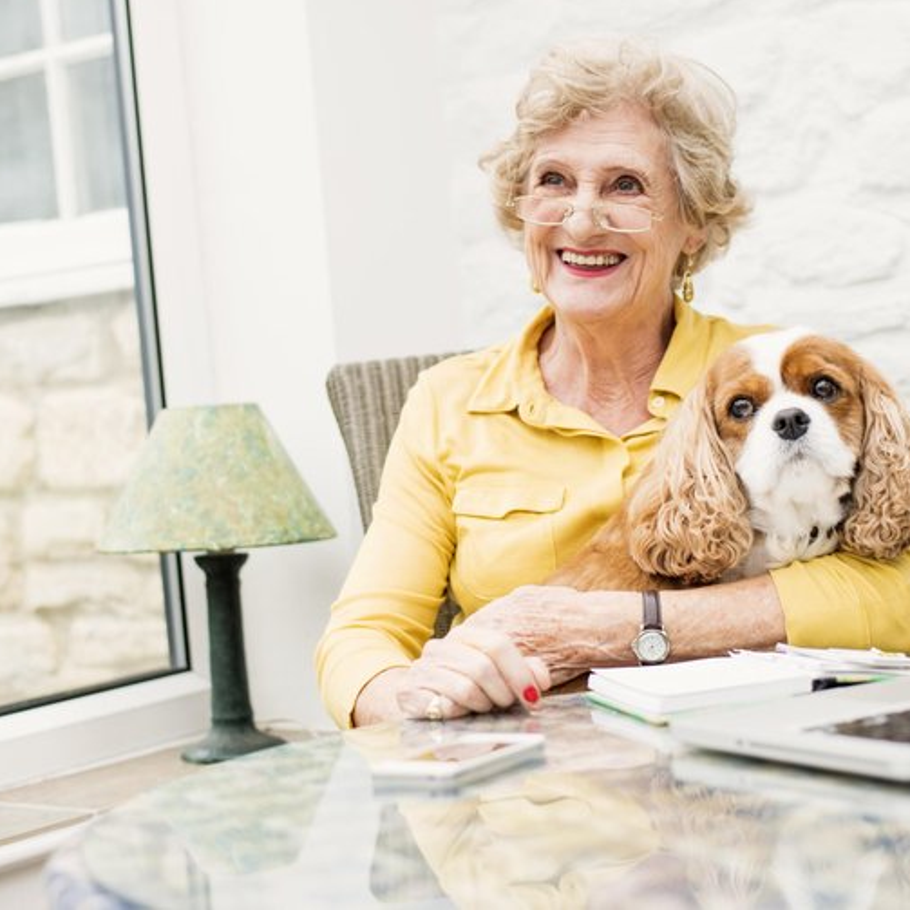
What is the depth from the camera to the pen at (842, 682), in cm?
118.8
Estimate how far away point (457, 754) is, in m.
1.038
